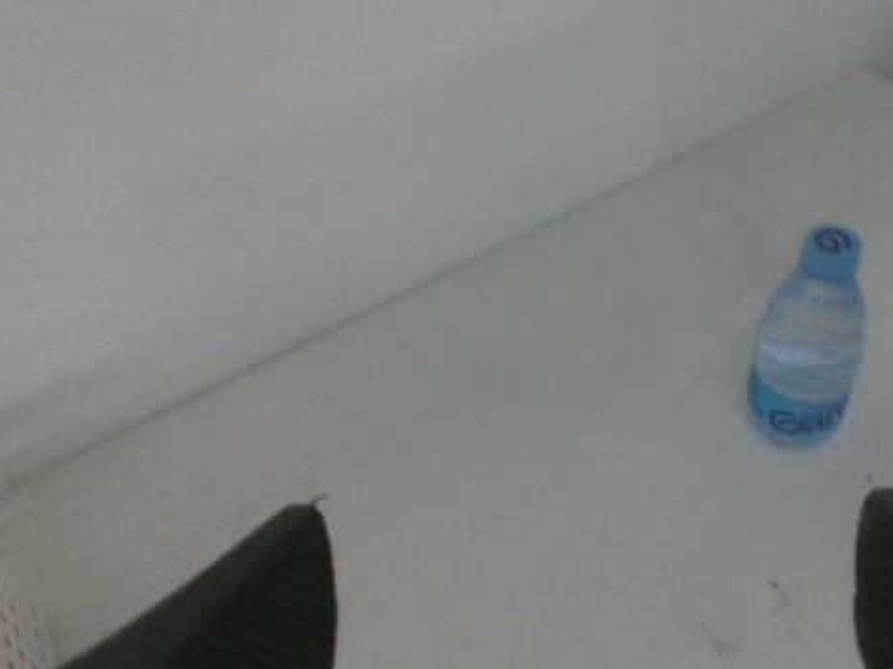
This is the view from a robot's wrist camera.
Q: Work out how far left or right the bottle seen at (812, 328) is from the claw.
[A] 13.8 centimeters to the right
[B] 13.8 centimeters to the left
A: A
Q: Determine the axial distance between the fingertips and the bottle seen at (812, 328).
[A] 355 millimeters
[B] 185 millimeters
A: A
